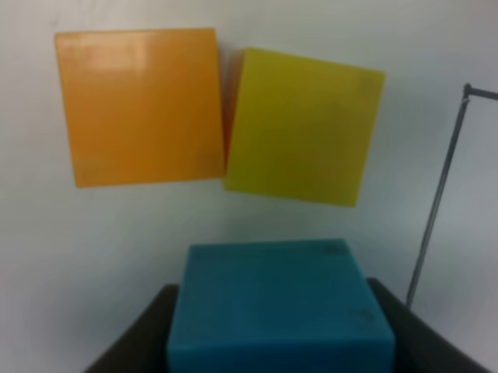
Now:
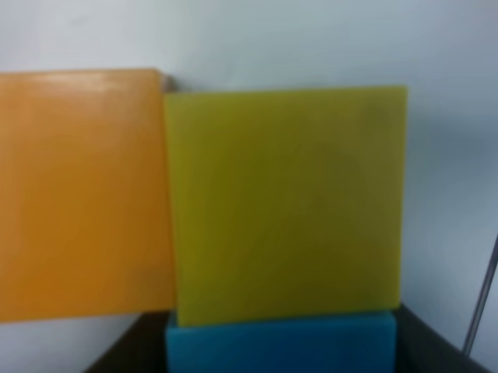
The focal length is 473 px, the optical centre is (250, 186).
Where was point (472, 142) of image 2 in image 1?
[424, 63]
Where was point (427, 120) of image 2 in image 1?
[393, 47]
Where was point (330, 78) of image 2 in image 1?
[325, 15]
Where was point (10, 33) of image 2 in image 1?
out of view
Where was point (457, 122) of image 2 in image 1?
[413, 48]
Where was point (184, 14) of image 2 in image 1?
out of view
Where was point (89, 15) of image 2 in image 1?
out of view
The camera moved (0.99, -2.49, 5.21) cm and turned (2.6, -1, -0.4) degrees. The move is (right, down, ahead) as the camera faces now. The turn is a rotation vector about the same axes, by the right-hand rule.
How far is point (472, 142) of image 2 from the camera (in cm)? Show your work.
Same point in image 1: (424, 63)
Lens distortion: small
With the camera's turn undone = (424, 63) rotated by (-2.6, 1, 0.4) degrees = (432, 86)
Disparity in y = 86 − 142 = -56 px
Pixels from centre = 86 − 186 = -100 px
Depth = (focal length × move down − pixels from centre × move ahead) / disparity = (473 × (-2.49) − (-100) × 5.21) / (-56) = (-1177.77 − (-521)) / (-56) = -656.77 / (-56) = 11.7 cm
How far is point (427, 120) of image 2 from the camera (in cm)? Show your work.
Same point in image 1: (393, 47)
Lens distortion: small
With the camera's turn undone = (393, 47) rotated by (-2.6, 1, 0.4) degrees = (401, 70)
Disparity in y = 70 − 120 = -50 px
Pixels from centre = 70 − 186 = -116 px
Depth = (focal length × move down − pixels from centre × move ahead) / disparity = (473 × (-2.49) − (-116) × 5.21) / (-50) = (-1177.77 − (-604.36)) / (-50) = -573.41 / (-50) = 11.5 cm
